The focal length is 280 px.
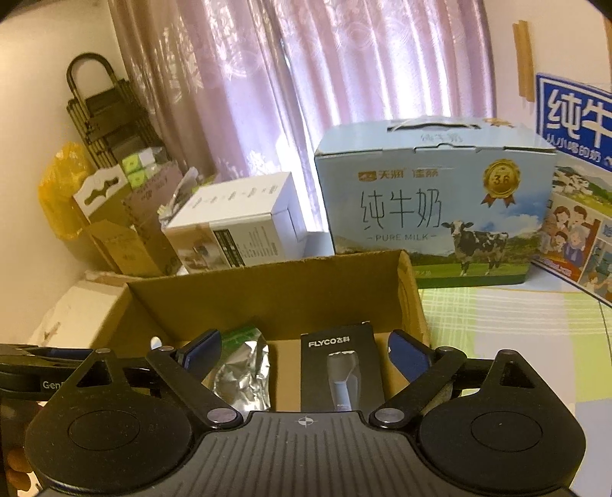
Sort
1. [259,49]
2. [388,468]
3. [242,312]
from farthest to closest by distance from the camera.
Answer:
[259,49] → [242,312] → [388,468]

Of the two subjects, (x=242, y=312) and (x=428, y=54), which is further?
(x=428, y=54)

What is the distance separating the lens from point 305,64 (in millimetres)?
992

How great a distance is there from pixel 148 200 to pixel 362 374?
104.5 centimetres

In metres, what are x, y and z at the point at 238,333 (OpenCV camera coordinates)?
(-0.082, 0.084, 0.338)

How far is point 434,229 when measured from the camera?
0.988ft

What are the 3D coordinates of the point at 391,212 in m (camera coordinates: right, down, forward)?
(0.094, -0.058, 0.301)

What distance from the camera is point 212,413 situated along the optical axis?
58 mm

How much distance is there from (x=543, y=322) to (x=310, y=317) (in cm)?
30.5

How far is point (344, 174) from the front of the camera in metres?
0.283

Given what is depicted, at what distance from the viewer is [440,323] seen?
0.322 metres

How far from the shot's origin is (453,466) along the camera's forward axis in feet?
0.125

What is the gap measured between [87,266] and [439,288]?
1707mm

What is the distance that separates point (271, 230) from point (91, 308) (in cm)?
114.1

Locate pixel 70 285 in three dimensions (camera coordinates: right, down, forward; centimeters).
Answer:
(-132.9, 11.8, 121.1)

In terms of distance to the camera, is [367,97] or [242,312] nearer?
[242,312]

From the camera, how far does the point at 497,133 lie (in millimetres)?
241

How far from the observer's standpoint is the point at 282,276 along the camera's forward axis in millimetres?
282

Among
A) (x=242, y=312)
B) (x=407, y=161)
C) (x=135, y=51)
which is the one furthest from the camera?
(x=135, y=51)

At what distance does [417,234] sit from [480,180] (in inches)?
3.86

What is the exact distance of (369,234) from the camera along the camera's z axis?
0.327 meters

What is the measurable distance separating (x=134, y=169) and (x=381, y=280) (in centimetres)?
128.9

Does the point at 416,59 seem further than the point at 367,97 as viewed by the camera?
No
